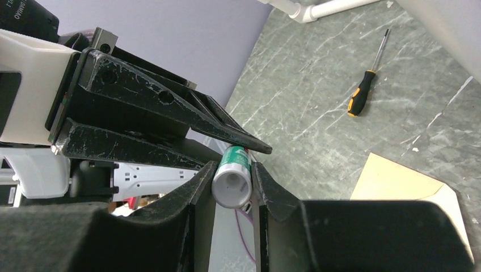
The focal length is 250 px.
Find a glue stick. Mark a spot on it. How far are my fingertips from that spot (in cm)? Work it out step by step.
Where the fingertips would meet: at (235, 165), depth ≈ 14.9 cm
Glue stick: at (232, 179), depth ≈ 11.7 cm
Ahead = object depth − fingertip depth = 11.7 − 14.9 = -3.2 cm
Right of the fingertips ≈ 0.0 cm
Down from the fingertips ≈ 0.3 cm
Distance = √(ahead² + right² + down²) = √((-3.2)² + 0.0² + 0.3²) = 3.2 cm
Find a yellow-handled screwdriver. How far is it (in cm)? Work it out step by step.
Position in the image: (359, 96)
Edge pixels: (351, 115), (389, 30)
Span in pixels = √((389 − 351)² + (115 − 30)²) = 93 px
True span ≈ 16.1 cm
Depth = focal length × true span ÷ span in pixels = 250 × 16.1 ÷ 93 = 43.3 cm
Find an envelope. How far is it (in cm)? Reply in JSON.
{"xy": [388, 181], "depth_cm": 39.9}
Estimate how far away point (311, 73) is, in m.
0.55
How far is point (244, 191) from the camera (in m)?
0.11
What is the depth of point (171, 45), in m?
0.65
